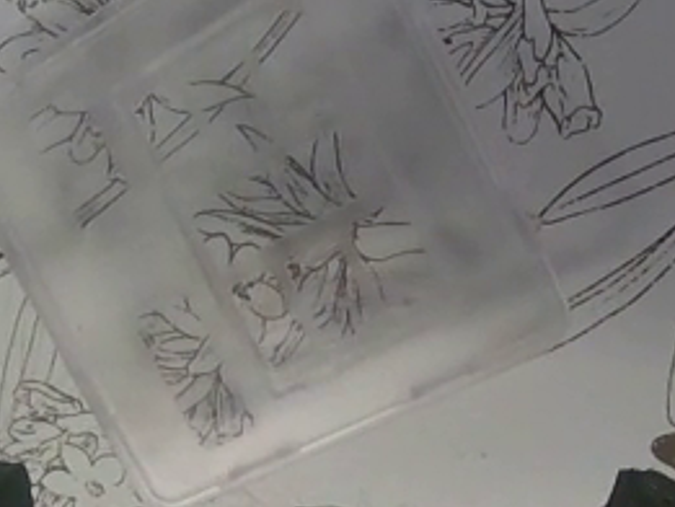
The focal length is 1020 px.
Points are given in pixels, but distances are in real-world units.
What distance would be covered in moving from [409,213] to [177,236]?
47 millimetres

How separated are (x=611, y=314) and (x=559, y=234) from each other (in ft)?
0.06

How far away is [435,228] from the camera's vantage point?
0.619 ft

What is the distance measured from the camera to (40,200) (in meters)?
0.21

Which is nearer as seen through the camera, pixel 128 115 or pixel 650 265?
pixel 650 265

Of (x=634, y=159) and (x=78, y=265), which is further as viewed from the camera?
(x=78, y=265)

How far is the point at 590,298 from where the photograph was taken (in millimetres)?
184

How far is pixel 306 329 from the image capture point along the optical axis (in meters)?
0.20

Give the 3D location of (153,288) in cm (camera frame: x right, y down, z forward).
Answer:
(-3.7, 0.7, 20.5)

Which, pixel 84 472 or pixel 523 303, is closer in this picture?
pixel 523 303

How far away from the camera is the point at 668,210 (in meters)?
0.18

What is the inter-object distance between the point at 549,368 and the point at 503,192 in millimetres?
34

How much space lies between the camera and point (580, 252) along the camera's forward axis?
0.18 m

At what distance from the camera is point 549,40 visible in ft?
0.59

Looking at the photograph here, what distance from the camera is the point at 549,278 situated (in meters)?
0.18

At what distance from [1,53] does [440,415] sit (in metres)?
0.11

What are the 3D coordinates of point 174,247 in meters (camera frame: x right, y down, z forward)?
(-0.032, -0.001, 0.202)

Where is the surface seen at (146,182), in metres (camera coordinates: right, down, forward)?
(-0.037, -0.014, 0.202)

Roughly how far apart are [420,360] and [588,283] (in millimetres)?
34

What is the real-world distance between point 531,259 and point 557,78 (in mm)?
32

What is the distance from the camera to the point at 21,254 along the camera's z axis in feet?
0.69
